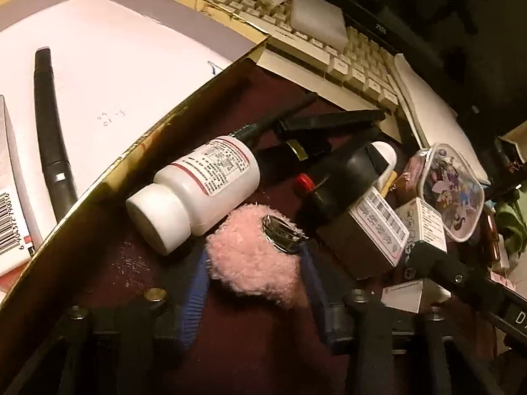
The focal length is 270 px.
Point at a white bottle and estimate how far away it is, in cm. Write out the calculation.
Position in the image: (202, 186)
Opposite edges: (173, 161), (217, 222)
Span in the image = sqrt((217 - 173)**2 + (222 - 161)**2) = 75 px
Actual span ~ 3.2 cm
Distance from the camera = focal length * actual span / span in the image = 270 * 3.2 / 75 = 11.5 cm
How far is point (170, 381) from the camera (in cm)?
8.8
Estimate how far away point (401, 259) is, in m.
0.15
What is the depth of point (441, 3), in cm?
21.8
